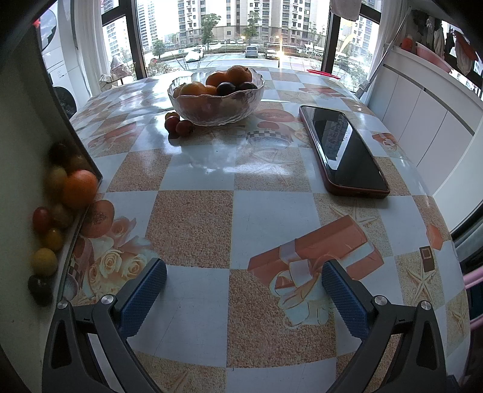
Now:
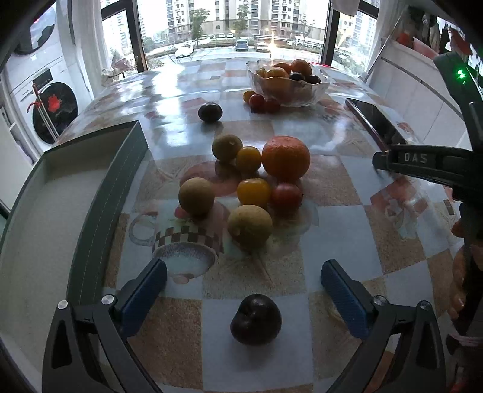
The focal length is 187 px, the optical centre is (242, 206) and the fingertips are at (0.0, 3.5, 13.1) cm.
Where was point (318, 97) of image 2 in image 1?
[251, 109]
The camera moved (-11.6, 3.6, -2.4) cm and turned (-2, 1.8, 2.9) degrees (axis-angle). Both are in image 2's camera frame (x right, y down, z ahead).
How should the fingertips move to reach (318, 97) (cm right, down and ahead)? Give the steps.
Same point in image 1: (251, 109)
Lens distortion: too large to triangulate
Estimated depth ≈ 21.9 cm
Right of the camera ≈ 10.9 cm
Down from the camera ≈ -15.6 cm
Offset = (right, down, depth) − fingertips = (10.9, -15.6, 21.9) − (0.0, 3.5, 13.1) = (10.9, -19.1, 8.8) cm
Between the fingers? no
